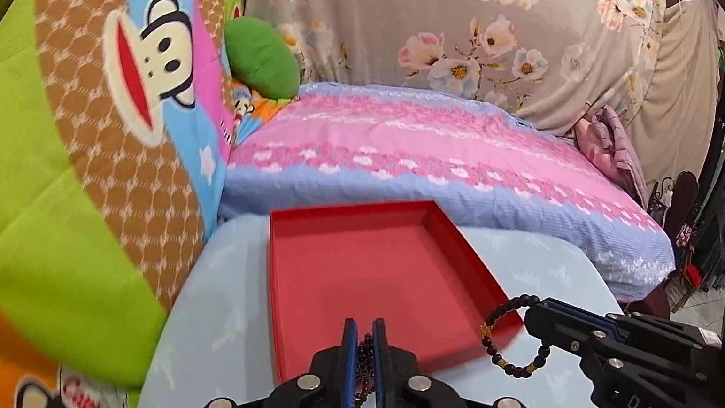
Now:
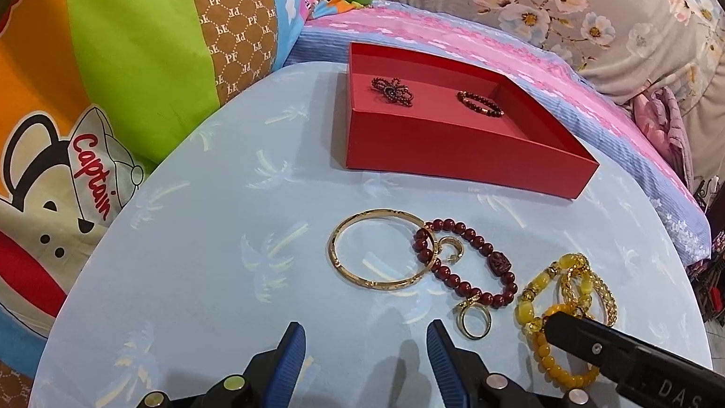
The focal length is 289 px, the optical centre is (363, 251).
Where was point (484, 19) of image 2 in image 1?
[413, 82]
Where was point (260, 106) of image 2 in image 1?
[202, 318]
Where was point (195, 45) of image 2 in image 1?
[123, 273]
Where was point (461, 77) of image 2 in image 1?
[387, 216]
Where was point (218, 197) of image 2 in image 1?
out of view
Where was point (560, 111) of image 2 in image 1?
[497, 210]
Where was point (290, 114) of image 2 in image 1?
[230, 331]
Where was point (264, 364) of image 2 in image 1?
on the gripper
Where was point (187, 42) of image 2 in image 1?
[116, 277]
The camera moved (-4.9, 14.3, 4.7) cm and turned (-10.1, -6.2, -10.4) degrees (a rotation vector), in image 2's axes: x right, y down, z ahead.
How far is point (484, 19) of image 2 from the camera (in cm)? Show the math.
Match in image 1: (413, 82)
Lens distortion: too large to triangulate
Depth ≈ 81.5 cm
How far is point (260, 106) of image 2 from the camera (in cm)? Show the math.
Match in image 1: (202, 318)
Lens distortion: too large to triangulate
Depth ≈ 26.0 cm
